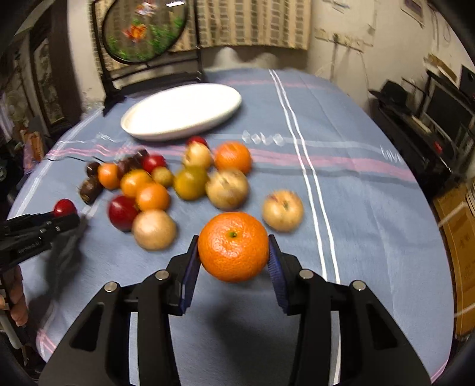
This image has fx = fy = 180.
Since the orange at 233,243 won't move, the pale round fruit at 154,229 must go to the right in the image to meet it.
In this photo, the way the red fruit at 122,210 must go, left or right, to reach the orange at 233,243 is right.
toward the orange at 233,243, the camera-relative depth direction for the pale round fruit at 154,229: closer
